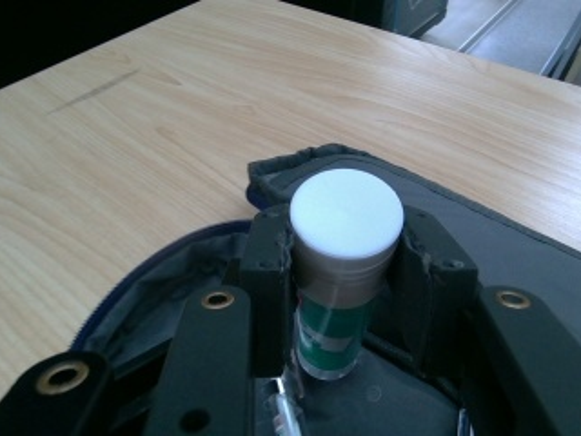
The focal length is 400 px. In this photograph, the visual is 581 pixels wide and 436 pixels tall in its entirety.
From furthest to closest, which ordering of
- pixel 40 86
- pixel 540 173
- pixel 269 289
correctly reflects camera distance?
1. pixel 40 86
2. pixel 540 173
3. pixel 269 289

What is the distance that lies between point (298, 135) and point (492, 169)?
13.8cm

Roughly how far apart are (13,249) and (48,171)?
0.224 feet

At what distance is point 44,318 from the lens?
0.207m

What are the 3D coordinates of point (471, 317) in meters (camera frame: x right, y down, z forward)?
(0.033, 0.018, 0.070)

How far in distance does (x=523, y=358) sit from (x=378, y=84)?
31.4 cm

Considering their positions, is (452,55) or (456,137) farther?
(452,55)

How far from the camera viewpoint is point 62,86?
35.8 centimetres

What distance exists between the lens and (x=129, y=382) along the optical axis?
65 mm

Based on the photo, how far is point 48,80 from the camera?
1.198ft

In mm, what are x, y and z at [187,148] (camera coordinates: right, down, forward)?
(-74, -51, 292)

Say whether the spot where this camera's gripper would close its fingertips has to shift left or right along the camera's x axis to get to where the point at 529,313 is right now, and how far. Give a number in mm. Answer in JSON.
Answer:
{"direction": "right", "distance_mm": 26}

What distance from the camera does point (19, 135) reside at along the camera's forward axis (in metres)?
0.314

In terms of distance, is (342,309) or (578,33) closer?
(342,309)

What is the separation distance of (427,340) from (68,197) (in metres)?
0.258

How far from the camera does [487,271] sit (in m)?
0.166

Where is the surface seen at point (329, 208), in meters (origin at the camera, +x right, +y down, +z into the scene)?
(0.009, -0.002, 0.091)

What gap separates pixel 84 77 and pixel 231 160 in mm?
191

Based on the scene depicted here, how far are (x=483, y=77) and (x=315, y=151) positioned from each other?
19.1cm

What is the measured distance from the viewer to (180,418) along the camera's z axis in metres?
0.047

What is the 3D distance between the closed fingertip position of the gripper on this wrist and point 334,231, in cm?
2.6

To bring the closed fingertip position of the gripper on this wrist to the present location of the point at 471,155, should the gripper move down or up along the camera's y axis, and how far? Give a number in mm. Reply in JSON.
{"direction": "up", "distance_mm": 50}

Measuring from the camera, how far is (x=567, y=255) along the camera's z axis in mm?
182

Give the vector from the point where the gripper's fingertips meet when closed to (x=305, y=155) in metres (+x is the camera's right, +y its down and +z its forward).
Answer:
(-0.004, -0.046, 0.137)

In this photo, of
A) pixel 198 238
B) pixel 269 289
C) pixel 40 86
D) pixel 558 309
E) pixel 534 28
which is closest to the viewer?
pixel 269 289

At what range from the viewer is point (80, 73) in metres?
0.372

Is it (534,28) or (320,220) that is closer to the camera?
(320,220)
